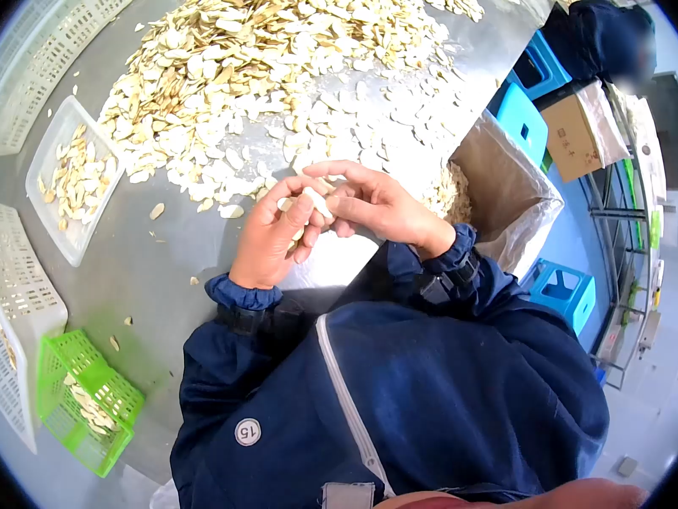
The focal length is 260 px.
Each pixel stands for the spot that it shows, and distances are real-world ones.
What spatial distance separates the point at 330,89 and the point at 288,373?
1.227ft

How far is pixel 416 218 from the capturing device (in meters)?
0.274

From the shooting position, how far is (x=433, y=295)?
0.986 feet

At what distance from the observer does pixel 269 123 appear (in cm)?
32.0

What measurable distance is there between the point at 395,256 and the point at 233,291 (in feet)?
0.917

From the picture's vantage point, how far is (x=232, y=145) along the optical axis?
1.029 ft

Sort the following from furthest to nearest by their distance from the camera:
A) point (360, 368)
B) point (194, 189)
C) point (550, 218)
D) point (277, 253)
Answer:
point (550, 218) → point (194, 189) → point (277, 253) → point (360, 368)

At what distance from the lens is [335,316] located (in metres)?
0.270

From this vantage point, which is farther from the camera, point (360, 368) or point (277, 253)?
point (277, 253)

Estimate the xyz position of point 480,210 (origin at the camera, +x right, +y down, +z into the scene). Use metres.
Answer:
(0.519, -0.157, 0.849)

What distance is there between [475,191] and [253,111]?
76.3 cm

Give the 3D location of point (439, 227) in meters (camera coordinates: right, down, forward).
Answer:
(0.116, -0.031, 0.285)

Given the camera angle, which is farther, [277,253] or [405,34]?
[405,34]

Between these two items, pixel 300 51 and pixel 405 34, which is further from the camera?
pixel 405 34

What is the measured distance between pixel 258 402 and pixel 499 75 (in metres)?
0.704

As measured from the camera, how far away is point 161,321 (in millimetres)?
321

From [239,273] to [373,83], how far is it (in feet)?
1.105

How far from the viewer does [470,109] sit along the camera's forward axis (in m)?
0.378

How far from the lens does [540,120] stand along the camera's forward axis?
2.180ft

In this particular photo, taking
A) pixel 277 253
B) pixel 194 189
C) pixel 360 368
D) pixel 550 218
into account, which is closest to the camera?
pixel 360 368

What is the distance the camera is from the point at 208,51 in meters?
0.238

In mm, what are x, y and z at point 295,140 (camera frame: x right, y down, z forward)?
(-58, -153, 325)

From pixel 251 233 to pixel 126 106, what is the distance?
0.926 ft
